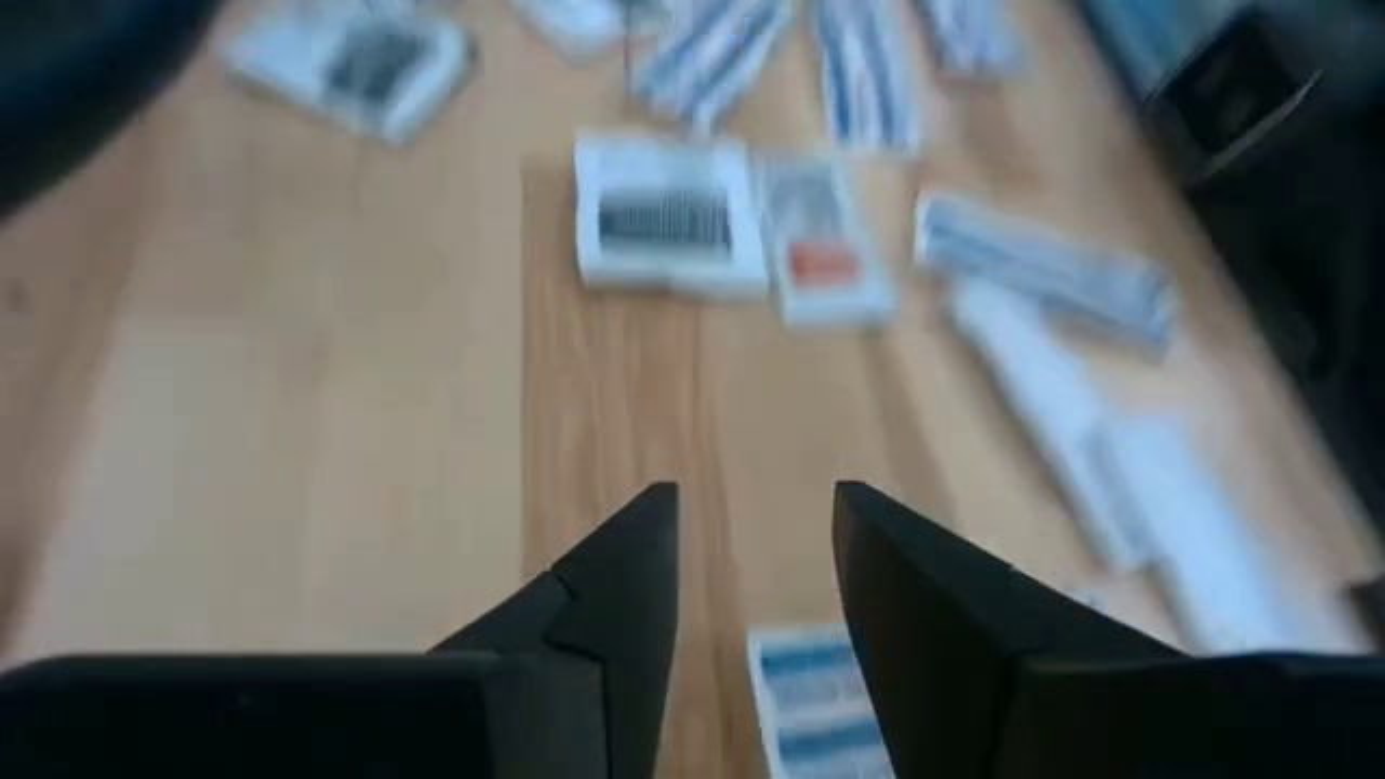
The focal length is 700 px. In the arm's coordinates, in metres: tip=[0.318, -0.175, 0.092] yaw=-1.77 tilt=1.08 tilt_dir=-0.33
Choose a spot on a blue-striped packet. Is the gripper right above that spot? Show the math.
Blue-striped packet: pixel (806, 691)
Spot straight below the gripper: (689, 641)
Error right in the picture ≈ 0.025 m
Error up in the picture ≈ -0.008 m
Picture right, in the arm's axes = (cos(yaw), sin(yaw)) = (cos(-1.77), sin(-1.77)) = (-0.198, -0.980)
Picture up, in the arm's axes = (-sin(yaw), cos(yaw)) = (0.980, -0.198)
Move = error right × picture right + error up × picture up = 0.025 × (-0.198, -0.980) + (-0.008) × (0.980, -0.198) = (-0.013, -0.023) m
New position = tip + move = (0.318, -0.175) + (-0.013, -0.023) = (0.305, -0.198) m
Length of the move = √((-0.013)² + (-0.023)²) = 0.026 m
Lined up (within 0.02 m)? 0.026 ≥ 0.02, so no
